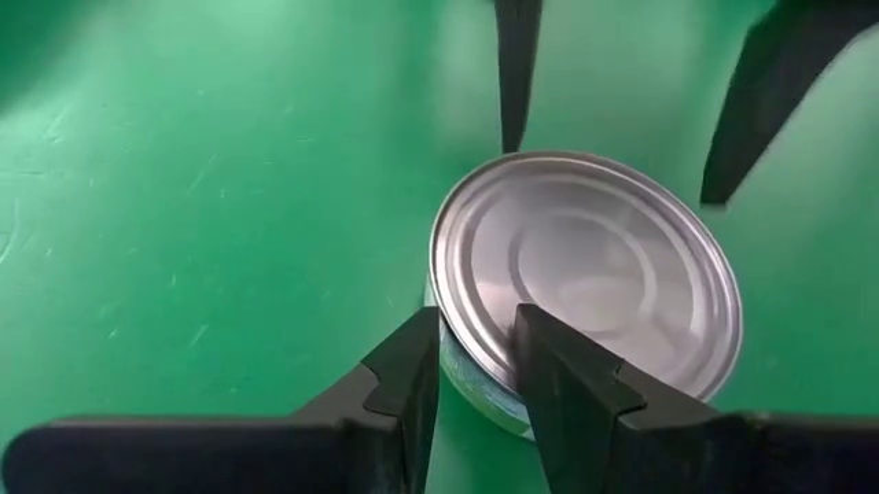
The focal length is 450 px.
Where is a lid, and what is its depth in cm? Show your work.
Location: (566, 235)
Edge pixels: (431, 266), (734, 280)
Size in the image = sqrt((734 - 431)**2 + (280 - 266)**2) = 303 px
True size ~ 8.1 cm
Distance = focal length * true size / size in the image = 450 * 8.1 / 303 = 12.0 cm
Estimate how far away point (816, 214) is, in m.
0.146
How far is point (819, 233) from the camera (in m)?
0.143
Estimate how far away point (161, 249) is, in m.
0.119
